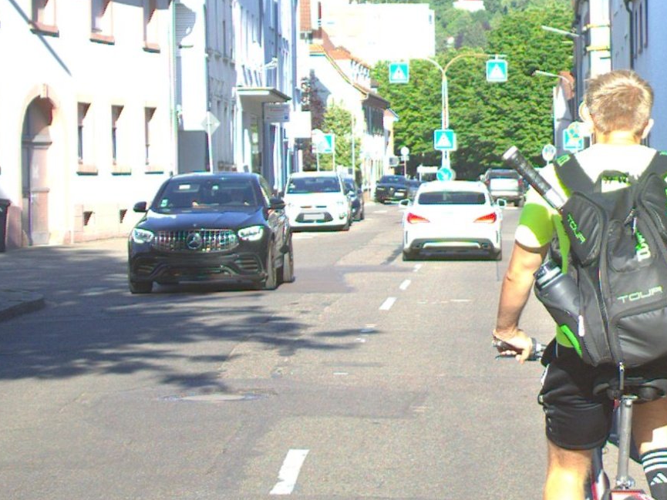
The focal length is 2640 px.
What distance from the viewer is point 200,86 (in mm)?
68348

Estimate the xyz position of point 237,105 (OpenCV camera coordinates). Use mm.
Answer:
(-2777, -4166, 76358)

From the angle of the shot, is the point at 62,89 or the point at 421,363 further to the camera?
the point at 62,89

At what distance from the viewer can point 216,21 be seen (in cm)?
6842

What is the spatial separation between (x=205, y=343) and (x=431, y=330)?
269 cm

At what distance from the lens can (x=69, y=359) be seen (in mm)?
22442

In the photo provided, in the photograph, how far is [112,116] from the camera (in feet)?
197

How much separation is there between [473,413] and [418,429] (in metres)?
1.26

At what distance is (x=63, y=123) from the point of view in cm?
5735

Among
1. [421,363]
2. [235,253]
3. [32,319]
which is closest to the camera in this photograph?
[421,363]

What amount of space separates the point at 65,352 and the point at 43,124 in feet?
105

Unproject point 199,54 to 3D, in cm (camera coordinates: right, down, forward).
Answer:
(-346, -502, 6821)

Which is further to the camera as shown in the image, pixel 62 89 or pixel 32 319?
pixel 62 89

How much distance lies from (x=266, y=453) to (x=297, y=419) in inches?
83.7

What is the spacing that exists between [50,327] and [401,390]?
9.13 metres

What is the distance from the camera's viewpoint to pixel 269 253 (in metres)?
35.1

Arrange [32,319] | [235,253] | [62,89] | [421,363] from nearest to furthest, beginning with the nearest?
[421,363] < [32,319] < [235,253] < [62,89]

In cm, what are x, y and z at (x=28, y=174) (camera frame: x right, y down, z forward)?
(-625, -154, 5425)

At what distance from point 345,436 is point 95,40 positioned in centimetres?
4330

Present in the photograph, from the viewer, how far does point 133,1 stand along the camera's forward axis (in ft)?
201

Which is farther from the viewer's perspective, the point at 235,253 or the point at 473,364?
the point at 235,253

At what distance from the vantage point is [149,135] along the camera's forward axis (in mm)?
62570

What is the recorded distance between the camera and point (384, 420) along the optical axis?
55.9ft
